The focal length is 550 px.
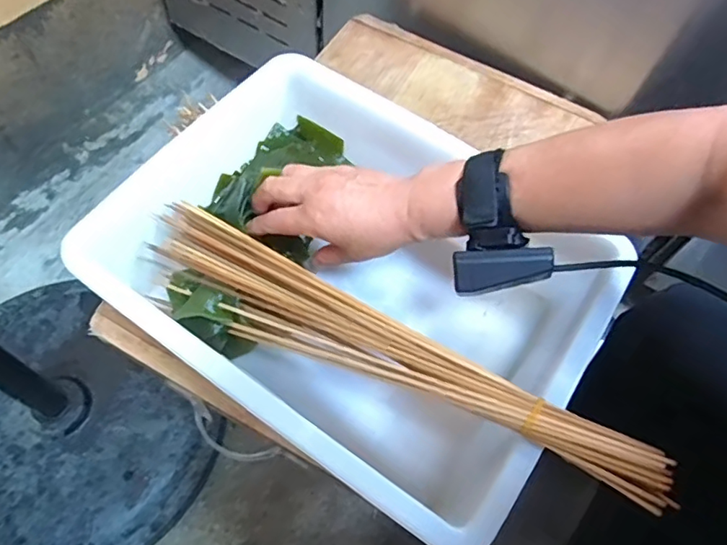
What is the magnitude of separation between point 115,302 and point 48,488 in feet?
1.506

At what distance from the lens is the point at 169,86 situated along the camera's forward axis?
1.088 m

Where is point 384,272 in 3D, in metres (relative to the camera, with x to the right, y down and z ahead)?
(0.019, 0.000, 0.515)

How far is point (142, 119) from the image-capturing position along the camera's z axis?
3.457 ft

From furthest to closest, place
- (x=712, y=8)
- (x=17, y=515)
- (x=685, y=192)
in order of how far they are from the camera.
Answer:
1. (x=17, y=515)
2. (x=712, y=8)
3. (x=685, y=192)

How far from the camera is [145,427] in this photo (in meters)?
0.750

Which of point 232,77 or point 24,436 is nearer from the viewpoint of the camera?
point 24,436

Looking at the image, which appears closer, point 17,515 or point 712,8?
point 712,8

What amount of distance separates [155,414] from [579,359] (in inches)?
23.33

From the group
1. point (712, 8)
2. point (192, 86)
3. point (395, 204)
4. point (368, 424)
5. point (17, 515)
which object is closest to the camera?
point (395, 204)

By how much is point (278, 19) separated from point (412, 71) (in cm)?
32.1

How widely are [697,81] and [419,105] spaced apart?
0.915ft

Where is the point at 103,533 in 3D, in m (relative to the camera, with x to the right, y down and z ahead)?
(-0.325, 0.326, 0.687)

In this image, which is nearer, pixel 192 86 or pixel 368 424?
pixel 368 424

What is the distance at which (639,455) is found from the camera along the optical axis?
31.7 cm

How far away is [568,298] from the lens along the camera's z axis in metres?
0.474

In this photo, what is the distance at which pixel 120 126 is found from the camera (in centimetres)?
102.8

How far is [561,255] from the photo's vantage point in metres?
0.452

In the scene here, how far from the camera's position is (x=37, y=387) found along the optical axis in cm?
65.5

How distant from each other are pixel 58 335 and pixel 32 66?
41.8cm

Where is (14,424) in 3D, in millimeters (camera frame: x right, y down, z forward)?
(-463, 202, 729)

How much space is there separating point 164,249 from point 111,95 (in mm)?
720

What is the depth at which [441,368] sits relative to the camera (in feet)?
1.199
